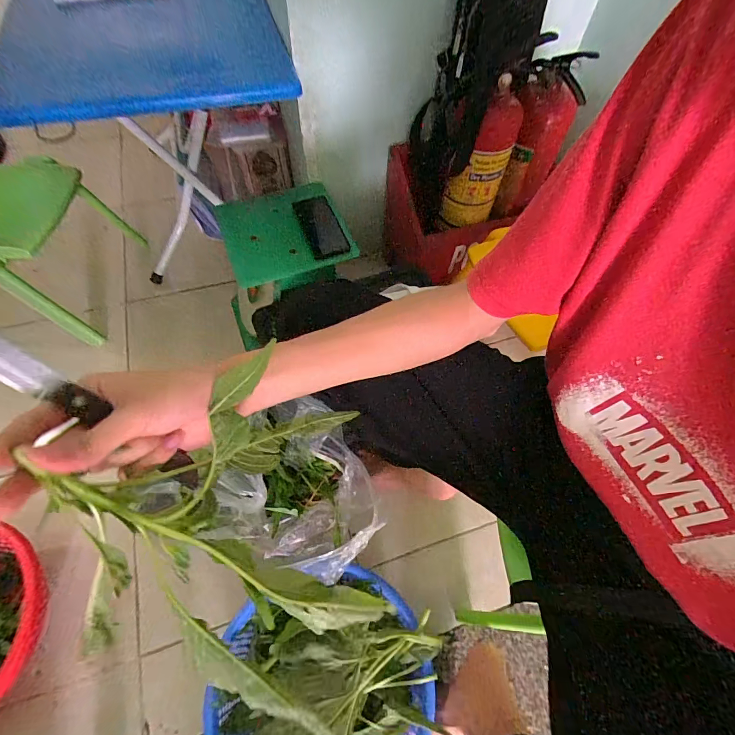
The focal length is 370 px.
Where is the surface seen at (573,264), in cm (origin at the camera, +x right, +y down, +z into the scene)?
(15.6, -7.8, 28.3)

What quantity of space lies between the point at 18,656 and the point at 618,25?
165.6 centimetres

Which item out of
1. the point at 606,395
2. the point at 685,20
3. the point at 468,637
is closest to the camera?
the point at 685,20

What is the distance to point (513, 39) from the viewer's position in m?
0.70

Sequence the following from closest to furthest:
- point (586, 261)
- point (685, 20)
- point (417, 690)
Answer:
point (685, 20) < point (586, 261) < point (417, 690)

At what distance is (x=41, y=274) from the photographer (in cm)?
114.6

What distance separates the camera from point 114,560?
0.21 metres

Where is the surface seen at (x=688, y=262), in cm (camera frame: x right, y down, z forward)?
(20.0, -6.5, 23.0)

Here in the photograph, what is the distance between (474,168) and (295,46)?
1.290ft

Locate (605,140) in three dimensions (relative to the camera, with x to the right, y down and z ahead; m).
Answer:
(0.146, -0.139, 0.229)

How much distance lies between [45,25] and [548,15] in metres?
1.01

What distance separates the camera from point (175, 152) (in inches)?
40.04

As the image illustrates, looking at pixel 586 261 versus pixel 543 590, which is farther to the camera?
pixel 543 590

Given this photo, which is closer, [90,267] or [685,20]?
[685,20]

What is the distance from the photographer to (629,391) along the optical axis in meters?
0.32

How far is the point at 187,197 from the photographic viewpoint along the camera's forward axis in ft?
3.09

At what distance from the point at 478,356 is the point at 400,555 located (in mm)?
469

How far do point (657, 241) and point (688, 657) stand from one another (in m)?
0.39

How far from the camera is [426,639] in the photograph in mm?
583

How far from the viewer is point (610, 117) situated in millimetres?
223

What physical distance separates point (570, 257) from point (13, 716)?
3.472ft

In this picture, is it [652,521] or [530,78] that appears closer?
[652,521]

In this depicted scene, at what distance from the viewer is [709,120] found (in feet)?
0.61
